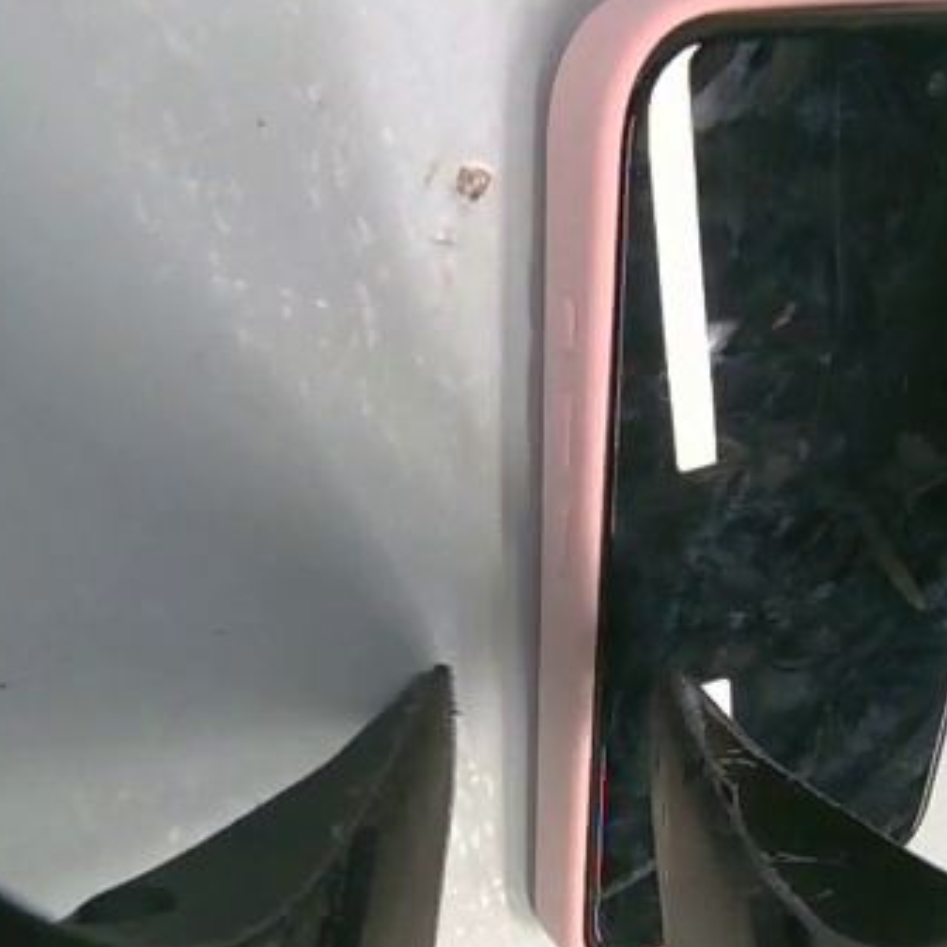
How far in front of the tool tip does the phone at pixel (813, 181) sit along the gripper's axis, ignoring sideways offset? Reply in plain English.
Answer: The phone at pixel (813, 181) lies ahead of the gripper tips, along the gripper axis, by 3.6 cm.
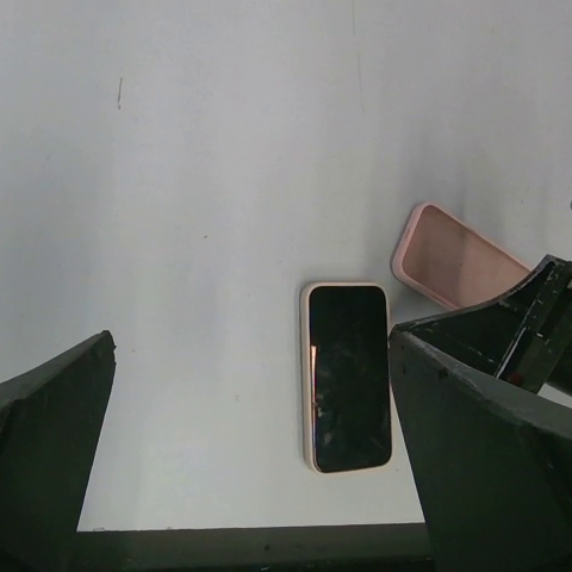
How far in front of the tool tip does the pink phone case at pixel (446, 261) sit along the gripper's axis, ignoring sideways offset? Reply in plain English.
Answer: The pink phone case at pixel (446, 261) lies ahead of the gripper tips, along the gripper axis, by 19.8 cm.
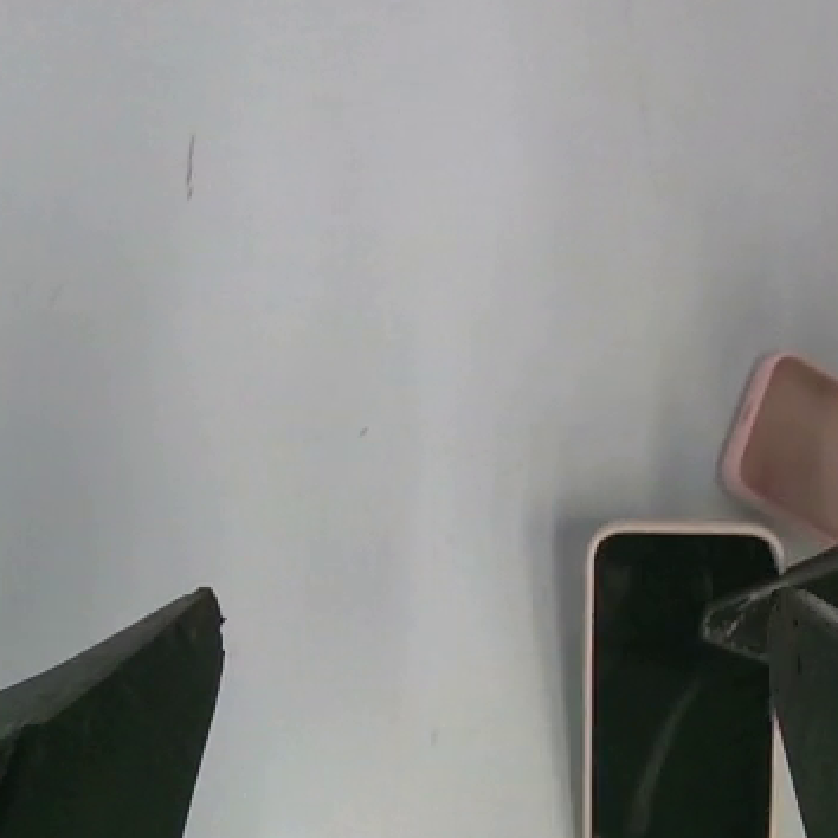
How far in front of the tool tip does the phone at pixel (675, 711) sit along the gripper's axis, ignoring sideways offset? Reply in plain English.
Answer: The phone at pixel (675, 711) lies ahead of the gripper tips, along the gripper axis, by 9.8 cm.
